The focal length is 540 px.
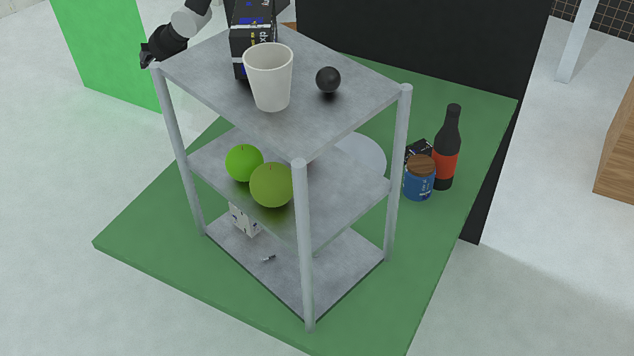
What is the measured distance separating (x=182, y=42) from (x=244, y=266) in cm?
52.0

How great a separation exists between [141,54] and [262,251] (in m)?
0.558

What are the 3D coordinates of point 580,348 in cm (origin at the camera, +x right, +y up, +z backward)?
(85.9, -55.7, -175.4)

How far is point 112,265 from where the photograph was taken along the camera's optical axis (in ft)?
6.685

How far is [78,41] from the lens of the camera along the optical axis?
2.596 metres

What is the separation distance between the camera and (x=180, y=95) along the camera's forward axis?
9.095 feet

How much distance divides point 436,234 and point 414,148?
25.7 cm

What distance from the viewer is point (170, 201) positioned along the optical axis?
4.267 feet

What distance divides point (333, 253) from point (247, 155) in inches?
12.71

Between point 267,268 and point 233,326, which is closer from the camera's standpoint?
point 267,268

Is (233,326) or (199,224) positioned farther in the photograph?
(233,326)

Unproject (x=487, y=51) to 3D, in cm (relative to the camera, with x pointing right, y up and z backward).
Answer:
(47.8, 35.5, -151.3)

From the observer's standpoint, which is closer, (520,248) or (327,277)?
(327,277)

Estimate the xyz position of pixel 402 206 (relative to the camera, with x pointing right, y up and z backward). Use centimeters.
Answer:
(20.1, -6.8, -126.9)

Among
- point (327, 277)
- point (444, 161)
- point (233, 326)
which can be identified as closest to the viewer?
point (327, 277)

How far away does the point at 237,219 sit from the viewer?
119.6cm

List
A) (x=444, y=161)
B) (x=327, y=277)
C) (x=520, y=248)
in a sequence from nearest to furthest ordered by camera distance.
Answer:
(x=327, y=277), (x=444, y=161), (x=520, y=248)

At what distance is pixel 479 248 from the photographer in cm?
204.4

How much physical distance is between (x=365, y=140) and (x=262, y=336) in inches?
31.89

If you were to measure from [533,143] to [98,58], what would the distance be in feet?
6.864

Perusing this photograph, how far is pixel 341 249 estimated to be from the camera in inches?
46.07

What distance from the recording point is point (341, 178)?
3.329ft

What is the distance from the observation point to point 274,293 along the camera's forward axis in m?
1.098
